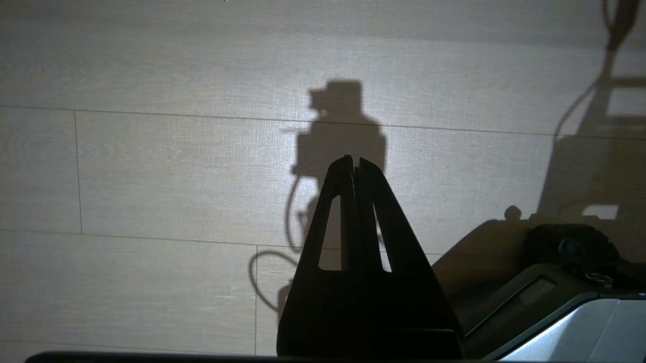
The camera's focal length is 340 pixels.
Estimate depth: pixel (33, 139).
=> 53.2 centimetres.
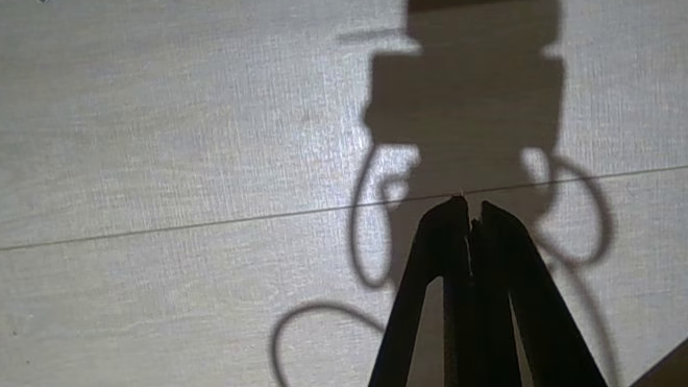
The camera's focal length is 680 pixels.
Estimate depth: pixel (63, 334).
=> 53.8 centimetres.
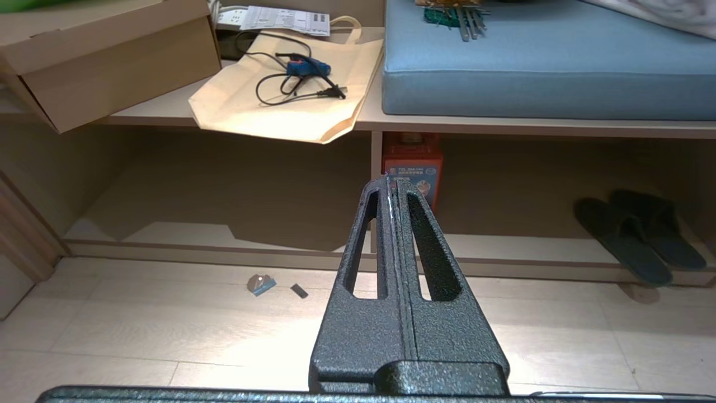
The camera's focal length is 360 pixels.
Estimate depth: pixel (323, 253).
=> 87.9 centimetres.
